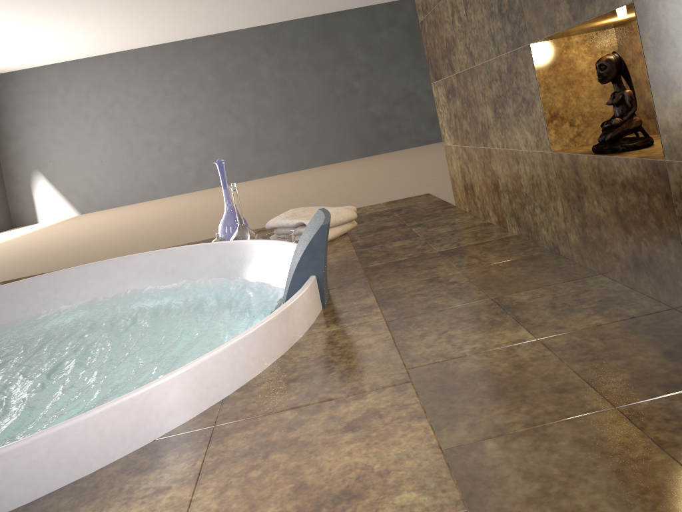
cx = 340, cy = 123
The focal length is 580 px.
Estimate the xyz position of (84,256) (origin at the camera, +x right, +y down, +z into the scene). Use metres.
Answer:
(-1.91, 0.99, 4.28)

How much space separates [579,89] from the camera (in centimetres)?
186

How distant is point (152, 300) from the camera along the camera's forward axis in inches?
82.6

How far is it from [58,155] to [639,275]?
9.54m

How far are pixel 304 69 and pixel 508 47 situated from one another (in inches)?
304

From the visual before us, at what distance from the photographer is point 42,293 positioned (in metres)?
2.33

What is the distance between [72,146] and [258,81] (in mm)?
3193

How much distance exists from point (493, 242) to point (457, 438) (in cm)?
136

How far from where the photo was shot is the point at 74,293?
2.34 metres

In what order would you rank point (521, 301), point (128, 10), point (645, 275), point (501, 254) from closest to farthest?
point (645, 275) < point (521, 301) < point (501, 254) < point (128, 10)

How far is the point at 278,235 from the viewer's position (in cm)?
236

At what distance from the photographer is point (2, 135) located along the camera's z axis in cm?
931

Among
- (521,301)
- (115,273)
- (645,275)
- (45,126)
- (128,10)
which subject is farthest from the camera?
(45,126)

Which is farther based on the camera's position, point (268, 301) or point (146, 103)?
point (146, 103)

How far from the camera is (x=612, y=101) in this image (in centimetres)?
159

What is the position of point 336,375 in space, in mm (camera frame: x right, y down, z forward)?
(-9, 460, 1051)

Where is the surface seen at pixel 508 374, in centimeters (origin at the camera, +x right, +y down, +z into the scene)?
(35, 52, 119)

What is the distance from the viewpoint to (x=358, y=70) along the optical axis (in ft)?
31.8

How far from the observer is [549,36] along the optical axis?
1711mm

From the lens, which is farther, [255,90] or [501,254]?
[255,90]

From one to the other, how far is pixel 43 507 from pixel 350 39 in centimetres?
912

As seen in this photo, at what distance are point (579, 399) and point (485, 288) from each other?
712 mm

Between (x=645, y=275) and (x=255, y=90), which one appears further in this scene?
(x=255, y=90)
